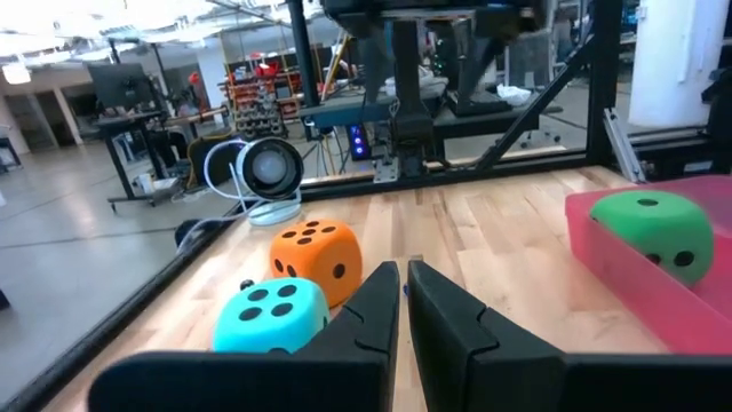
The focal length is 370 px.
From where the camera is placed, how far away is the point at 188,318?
0.44 meters

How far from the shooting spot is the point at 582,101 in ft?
2.63

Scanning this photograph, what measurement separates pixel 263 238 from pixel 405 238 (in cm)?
24.8

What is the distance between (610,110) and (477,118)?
0.41 meters

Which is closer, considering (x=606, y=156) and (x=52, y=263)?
(x=606, y=156)

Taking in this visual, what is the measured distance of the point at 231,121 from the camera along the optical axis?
463.1 cm

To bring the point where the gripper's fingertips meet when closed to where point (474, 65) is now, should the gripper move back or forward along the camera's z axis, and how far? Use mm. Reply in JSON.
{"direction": "forward", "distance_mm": 198}

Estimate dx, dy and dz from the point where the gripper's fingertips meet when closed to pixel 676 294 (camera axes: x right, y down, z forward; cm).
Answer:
(21.2, 4.2, 15.5)

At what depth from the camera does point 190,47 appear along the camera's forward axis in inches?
179.54

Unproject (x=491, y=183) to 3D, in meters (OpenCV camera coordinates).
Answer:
(0.235, -0.050, 0.713)

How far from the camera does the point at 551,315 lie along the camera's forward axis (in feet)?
1.14

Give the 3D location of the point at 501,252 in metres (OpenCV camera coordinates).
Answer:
(0.168, 0.054, 0.468)

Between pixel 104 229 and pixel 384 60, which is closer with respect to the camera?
pixel 384 60

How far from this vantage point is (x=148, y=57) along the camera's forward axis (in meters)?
4.58

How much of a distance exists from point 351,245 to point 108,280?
2.72m

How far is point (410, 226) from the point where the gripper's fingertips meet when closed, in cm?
48.1

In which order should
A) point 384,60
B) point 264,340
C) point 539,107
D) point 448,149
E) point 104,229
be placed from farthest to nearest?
point 104,229
point 448,149
point 539,107
point 384,60
point 264,340

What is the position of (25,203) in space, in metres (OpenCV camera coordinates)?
(-4.085, -0.075, 4.361)

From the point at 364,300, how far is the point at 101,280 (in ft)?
9.99

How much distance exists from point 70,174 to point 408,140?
5989mm

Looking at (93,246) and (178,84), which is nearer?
(93,246)

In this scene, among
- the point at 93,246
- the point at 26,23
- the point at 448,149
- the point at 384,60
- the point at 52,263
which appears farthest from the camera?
the point at 26,23

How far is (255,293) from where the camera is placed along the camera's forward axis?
31.4cm

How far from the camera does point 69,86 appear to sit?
4837 mm

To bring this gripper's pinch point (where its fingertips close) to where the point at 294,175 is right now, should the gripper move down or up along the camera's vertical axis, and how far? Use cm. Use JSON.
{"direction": "up", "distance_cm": 7.9}

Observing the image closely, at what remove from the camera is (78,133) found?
16.569 feet

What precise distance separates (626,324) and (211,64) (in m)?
5.20
